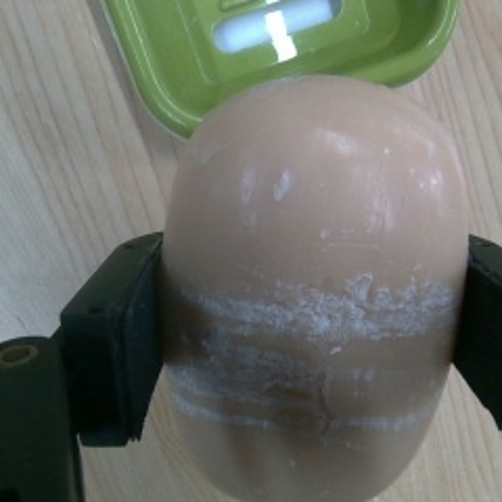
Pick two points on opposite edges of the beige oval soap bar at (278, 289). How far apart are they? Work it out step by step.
Physical size ~ 5.0 cm
Edge pixels: (162, 289), (461, 289)
Apparent size = 461 - 162 = 299 px
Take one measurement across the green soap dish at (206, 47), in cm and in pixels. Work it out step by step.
Physical size ~ 7.9 cm
Edge pixels: (128, 67), (425, 67)
Apparent size = 425 - 128 = 297 px
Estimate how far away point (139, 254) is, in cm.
8.1
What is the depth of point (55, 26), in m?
0.141
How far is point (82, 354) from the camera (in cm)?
6.4
